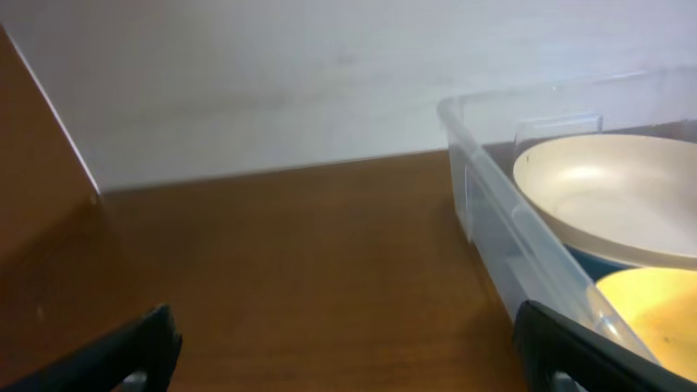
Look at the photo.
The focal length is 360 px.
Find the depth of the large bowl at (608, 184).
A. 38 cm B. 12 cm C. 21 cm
A. 38 cm
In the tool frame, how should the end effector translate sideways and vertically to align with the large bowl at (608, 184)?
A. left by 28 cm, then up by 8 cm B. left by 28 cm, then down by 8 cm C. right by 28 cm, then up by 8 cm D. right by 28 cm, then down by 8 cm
D. right by 28 cm, then down by 8 cm
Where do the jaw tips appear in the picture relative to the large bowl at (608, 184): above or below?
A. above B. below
B. below
